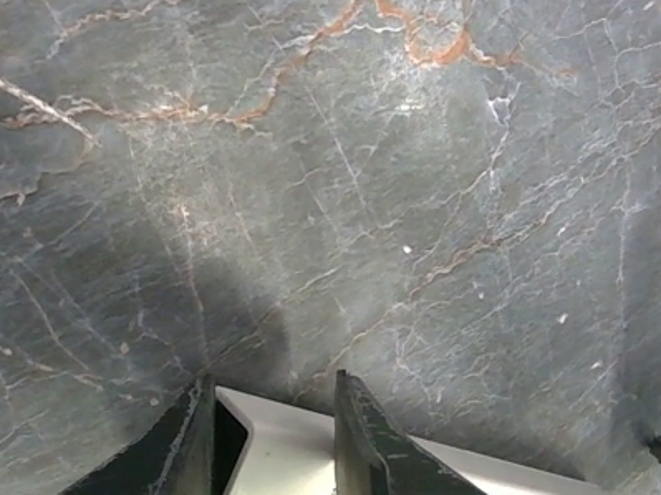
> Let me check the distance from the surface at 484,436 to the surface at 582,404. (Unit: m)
approx. 0.039 m
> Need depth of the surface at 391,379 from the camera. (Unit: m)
approx. 0.180 m
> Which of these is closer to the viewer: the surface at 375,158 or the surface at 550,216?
the surface at 375,158
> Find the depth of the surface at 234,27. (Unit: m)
approx. 0.134 m
